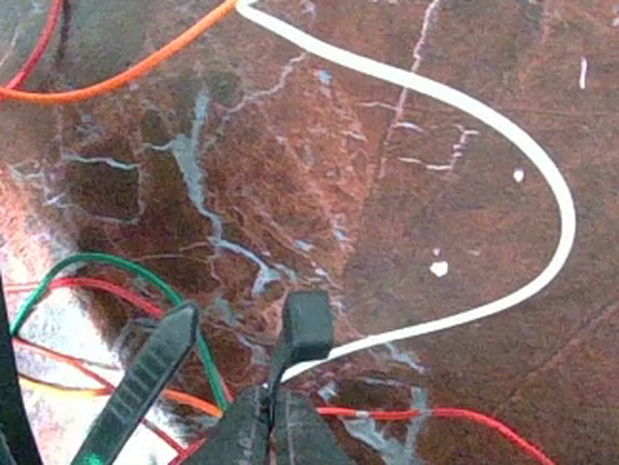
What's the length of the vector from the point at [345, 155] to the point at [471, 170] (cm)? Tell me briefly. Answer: 2.8 cm or so.
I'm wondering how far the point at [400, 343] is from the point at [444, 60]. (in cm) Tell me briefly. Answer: My estimate is 6.2 cm.
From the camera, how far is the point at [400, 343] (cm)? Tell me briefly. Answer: It's roughly 16.0 cm from the lens.
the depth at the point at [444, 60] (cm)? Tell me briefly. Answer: 16.7 cm or so.
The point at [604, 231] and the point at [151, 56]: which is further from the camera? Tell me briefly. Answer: The point at [151, 56] sits farther back.
